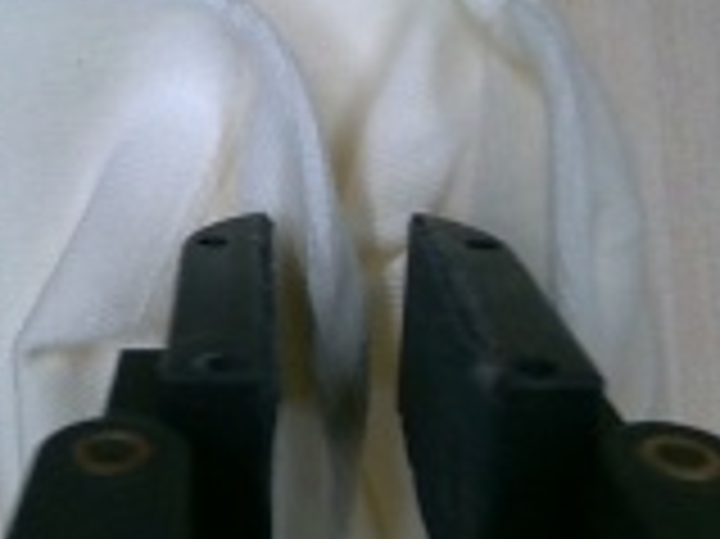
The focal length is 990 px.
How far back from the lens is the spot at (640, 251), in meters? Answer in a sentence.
Measured from the camera, the spot at (640, 251) is 0.114 m away.
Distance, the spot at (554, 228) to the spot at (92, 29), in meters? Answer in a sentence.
The distance from the spot at (554, 228) to the spot at (92, 29) is 0.051 m.
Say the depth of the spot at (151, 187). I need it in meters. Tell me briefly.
The scene depth at the spot at (151, 187) is 0.096 m.
